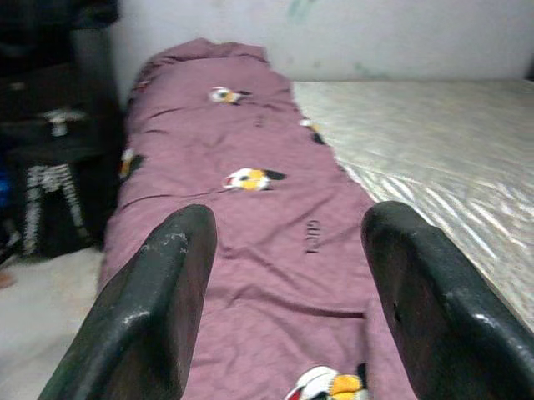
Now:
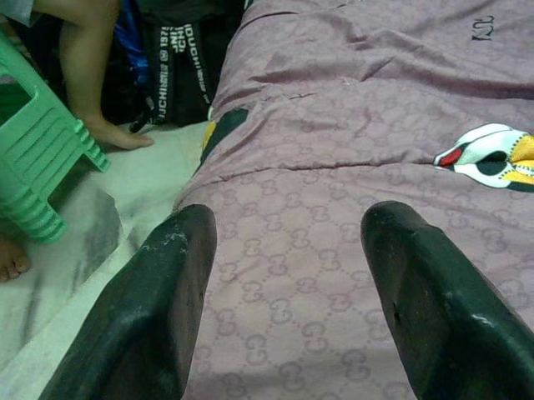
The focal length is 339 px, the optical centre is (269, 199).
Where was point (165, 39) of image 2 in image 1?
[36, 178]
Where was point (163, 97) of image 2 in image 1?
[32, 232]
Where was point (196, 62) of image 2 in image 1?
[73, 198]
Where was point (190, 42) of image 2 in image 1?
[66, 180]
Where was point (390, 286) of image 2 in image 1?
on the gripper
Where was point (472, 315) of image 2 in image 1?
on the gripper
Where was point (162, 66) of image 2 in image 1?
[32, 203]
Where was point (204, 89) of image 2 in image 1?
[80, 223]
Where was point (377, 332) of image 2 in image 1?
out of view
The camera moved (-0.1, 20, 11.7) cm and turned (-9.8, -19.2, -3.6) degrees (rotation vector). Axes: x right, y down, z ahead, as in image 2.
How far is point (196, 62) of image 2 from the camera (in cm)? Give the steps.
Match in image 1: (73, 198)
Lens distortion: small
With the camera's turn undone = (73, 198) rotated by (9.8, 19.2, 3.6) degrees = (204, 135)
Shift in y = 135 - 62 = 73 px
Pixels from centre = 135 - 199 = -64 px
Depth = (focal length × move down - pixels from centre × move ahead) / shift = (339 × 20 - (-64) × 11.7) / 73 = (6780 - (-748.8)) / 73 = 7528.8 / 73 = 103.1 cm
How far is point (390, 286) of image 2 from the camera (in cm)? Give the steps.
Match in image 1: it moves with the camera, so can't triangulate
Estimated depth ≈ 8.4 cm
